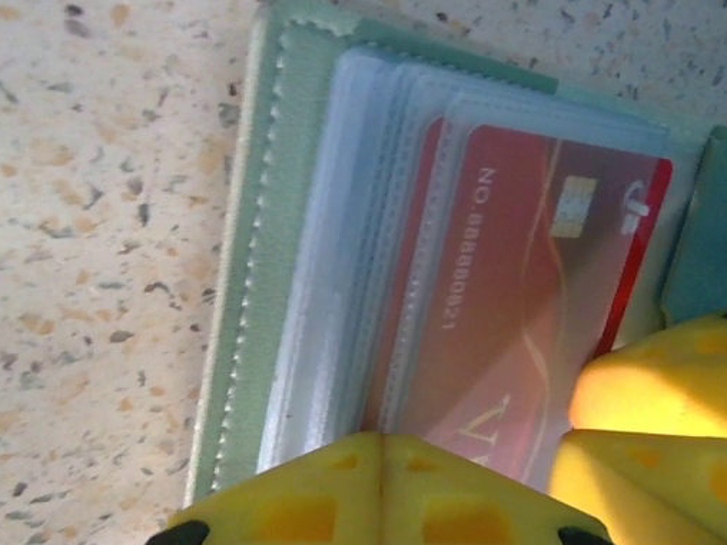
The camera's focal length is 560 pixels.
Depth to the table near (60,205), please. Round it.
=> 7 cm.
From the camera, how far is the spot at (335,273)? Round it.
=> 8 cm.
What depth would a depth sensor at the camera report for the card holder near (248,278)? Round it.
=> 8 cm.
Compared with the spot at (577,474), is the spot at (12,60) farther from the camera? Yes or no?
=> No.
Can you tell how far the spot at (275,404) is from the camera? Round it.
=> 9 cm.
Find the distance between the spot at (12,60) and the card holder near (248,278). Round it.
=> 4 cm.
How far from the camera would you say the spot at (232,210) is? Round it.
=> 8 cm.
